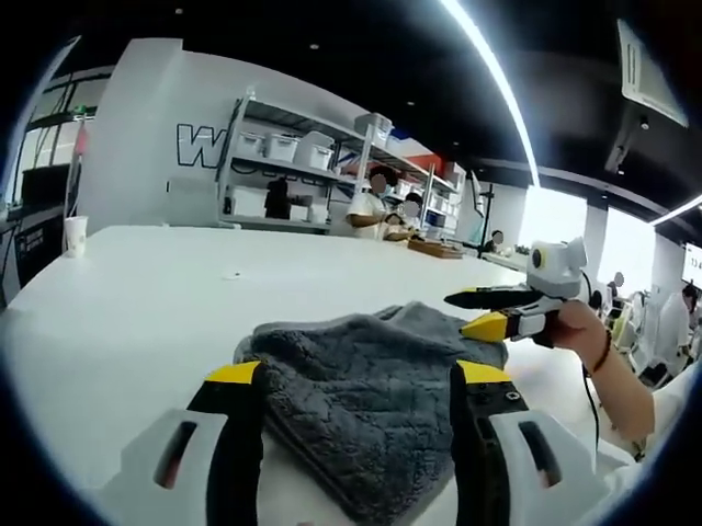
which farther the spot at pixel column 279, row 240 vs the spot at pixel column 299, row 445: spot at pixel column 279, row 240
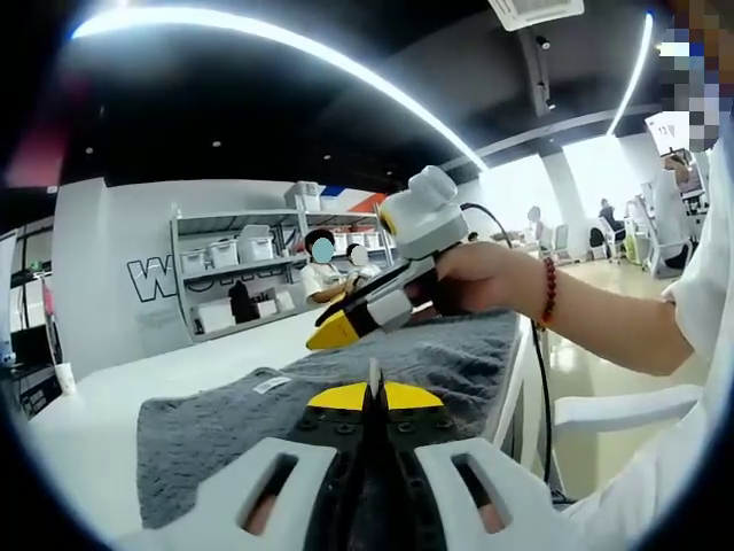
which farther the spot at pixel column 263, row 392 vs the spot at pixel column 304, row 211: spot at pixel column 304, row 211
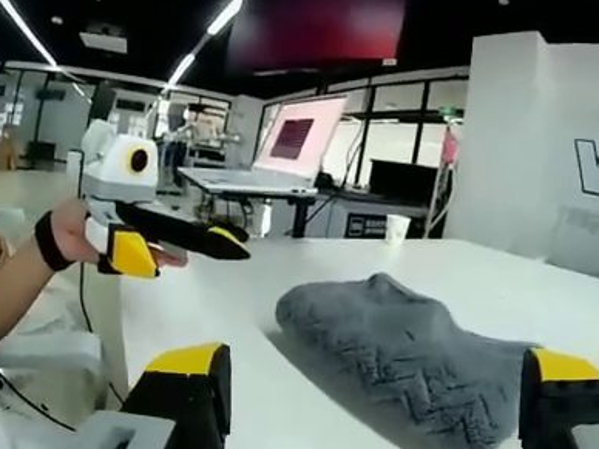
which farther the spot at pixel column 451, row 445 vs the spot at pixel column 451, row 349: spot at pixel column 451, row 349
